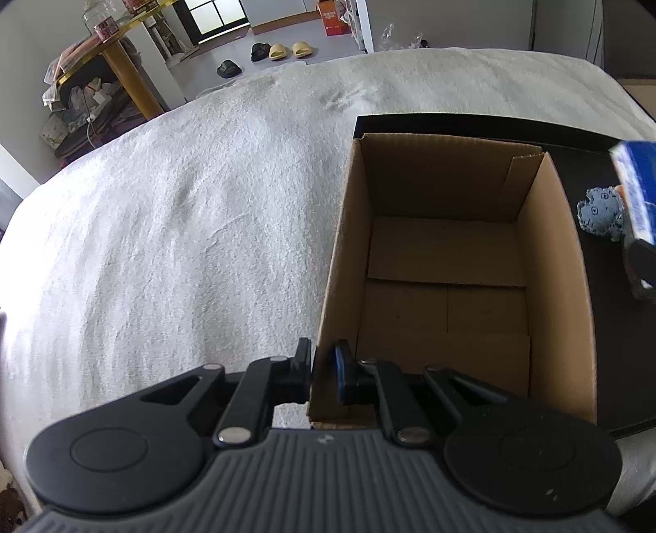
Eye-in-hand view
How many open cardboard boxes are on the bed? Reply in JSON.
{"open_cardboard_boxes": 1}

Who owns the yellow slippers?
The photo can't tell us who owns the slippers.

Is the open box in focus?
Yes, the open box looks reasonably sharp.

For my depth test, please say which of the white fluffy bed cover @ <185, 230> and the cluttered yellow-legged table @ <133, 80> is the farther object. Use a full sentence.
Measured from the camera, the farther of the white fluffy bed cover @ <185, 230> and the cluttered yellow-legged table @ <133, 80> is the cluttered yellow-legged table.

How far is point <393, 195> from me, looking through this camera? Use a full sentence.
From where the picture was taken, point <393, 195> is about 24.1cm away.

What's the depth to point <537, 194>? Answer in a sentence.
The distance between the camera and point <537, 194> comes out to 18.5cm.

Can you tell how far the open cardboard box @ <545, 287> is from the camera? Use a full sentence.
From the look of it, the open cardboard box @ <545, 287> is 17.3cm from the camera.

